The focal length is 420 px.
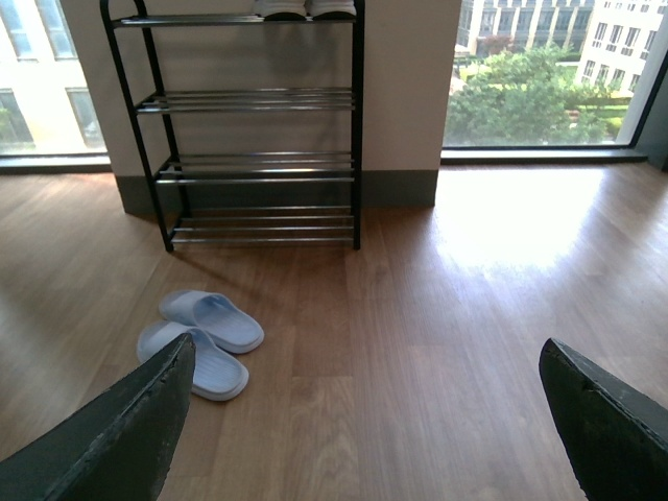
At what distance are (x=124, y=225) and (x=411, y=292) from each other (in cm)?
85.4

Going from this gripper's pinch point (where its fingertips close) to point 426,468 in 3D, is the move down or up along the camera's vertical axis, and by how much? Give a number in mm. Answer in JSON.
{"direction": "down", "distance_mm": 291}

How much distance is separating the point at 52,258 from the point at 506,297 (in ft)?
3.692

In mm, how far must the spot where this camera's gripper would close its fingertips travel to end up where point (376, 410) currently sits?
637

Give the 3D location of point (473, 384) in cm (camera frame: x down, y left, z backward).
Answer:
(22.8, -24.6, -73.2)

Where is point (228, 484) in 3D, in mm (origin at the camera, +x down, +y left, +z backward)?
(327, 151, -587)

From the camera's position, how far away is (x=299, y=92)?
3.400 feet

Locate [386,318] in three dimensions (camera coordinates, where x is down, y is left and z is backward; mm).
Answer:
(133, -110, -876)

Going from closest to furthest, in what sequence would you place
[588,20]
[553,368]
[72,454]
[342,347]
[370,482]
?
1. [72,454]
2. [553,368]
3. [370,482]
4. [342,347]
5. [588,20]

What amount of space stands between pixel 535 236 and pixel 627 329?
380mm

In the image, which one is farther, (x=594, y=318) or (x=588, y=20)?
(x=588, y=20)

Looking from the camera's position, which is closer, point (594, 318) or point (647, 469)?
point (647, 469)

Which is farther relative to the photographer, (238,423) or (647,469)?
(238,423)

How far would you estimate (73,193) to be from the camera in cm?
141.1

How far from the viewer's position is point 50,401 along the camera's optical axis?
0.702m

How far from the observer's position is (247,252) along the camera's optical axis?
110.0cm

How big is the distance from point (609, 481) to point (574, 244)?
1.220 m

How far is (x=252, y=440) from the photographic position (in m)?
0.644

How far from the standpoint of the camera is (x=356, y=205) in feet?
3.515

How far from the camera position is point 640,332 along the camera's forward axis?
2.752ft

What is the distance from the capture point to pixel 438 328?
85.1 centimetres

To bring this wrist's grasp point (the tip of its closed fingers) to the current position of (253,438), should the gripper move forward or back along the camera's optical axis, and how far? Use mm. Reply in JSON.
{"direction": "forward", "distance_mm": 546}

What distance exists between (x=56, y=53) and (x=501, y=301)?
5.294 feet

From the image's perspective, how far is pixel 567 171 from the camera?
158.0cm

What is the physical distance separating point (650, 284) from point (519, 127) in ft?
2.562

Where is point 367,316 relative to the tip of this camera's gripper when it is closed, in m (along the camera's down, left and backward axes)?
(0.107, -0.063, -0.782)

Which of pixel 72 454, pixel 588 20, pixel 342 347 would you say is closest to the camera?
pixel 72 454
